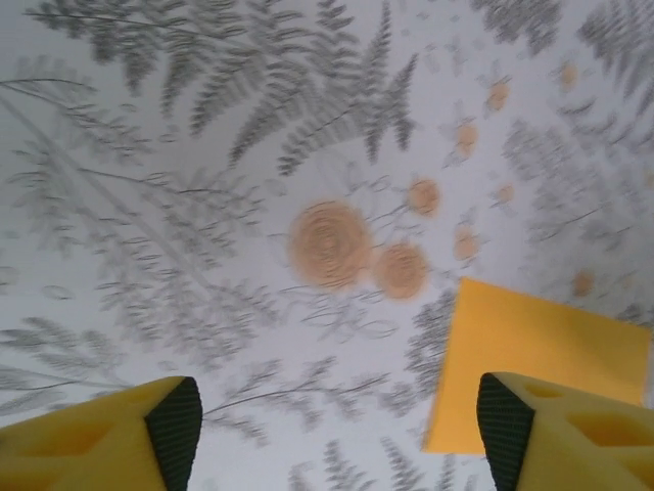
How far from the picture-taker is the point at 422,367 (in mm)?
207

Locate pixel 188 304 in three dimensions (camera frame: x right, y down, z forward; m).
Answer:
(-0.057, 0.023, 0.158)

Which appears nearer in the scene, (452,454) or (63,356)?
(63,356)

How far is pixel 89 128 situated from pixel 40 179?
24 millimetres

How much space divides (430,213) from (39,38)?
176 mm

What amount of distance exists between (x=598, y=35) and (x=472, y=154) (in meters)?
0.138

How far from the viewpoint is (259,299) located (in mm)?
170

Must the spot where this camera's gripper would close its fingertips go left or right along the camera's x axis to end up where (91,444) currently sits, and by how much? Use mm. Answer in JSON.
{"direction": "left", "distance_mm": 45}

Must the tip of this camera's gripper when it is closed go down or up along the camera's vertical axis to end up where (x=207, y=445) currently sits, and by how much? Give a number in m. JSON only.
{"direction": "down", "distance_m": 0.048}

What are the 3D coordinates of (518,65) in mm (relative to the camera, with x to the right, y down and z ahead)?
(109, -105, 229)

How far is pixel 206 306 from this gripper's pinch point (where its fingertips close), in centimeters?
8.6

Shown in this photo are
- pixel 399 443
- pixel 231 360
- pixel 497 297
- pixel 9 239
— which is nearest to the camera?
pixel 9 239

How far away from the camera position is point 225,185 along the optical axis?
16.3cm

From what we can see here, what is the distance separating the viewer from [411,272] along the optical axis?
202 mm

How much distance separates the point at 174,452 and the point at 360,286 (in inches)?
4.77

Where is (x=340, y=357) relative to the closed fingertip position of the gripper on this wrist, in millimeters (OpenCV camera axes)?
(3, 18, 93)

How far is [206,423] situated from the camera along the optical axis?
0.162 m

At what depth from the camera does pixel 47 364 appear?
0.456ft

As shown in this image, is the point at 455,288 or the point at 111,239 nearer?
the point at 111,239

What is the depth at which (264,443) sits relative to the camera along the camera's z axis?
0.567ft

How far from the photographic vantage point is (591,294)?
26.3 cm

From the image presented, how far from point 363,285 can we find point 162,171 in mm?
101

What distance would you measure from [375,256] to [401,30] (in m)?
0.112

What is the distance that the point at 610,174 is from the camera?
0.268m

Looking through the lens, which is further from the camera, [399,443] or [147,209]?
[399,443]

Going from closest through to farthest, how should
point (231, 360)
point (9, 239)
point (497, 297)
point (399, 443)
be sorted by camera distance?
point (9, 239) → point (231, 360) → point (399, 443) → point (497, 297)

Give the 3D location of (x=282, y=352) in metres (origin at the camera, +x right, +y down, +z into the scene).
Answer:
(-0.021, 0.047, 0.175)
